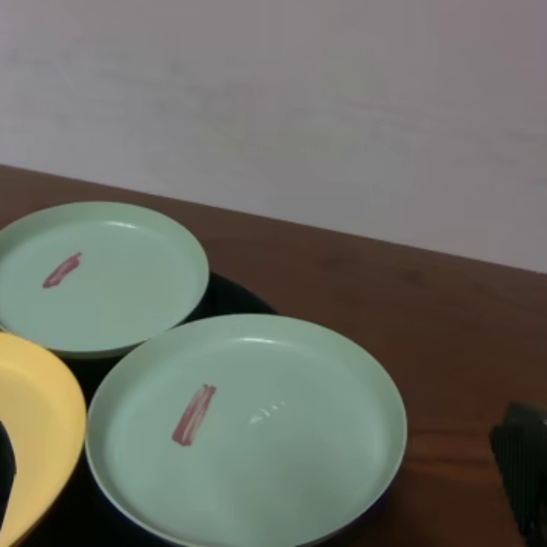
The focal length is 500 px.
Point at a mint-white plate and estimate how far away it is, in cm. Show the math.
Location: (246, 442)
Opposite edges: (88, 430), (406, 430)
Size in the image = 406 - 88 = 318 px
Actual size: about 18.4 cm
Distance from the camera = focal length * actual size / size in the image = 500 * 18.4 / 318 = 28.9 cm
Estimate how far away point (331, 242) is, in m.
0.59
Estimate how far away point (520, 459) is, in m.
0.08
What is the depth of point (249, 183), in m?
0.62
